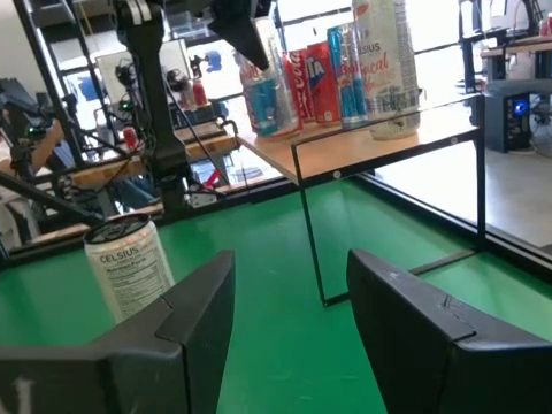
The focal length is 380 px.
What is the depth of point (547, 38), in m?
2.58
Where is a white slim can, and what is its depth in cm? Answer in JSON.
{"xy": [383, 24], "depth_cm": 39.1}
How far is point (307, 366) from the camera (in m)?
0.34
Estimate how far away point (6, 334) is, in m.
0.53
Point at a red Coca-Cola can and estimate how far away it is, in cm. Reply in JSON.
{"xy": [296, 68], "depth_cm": 55.9}
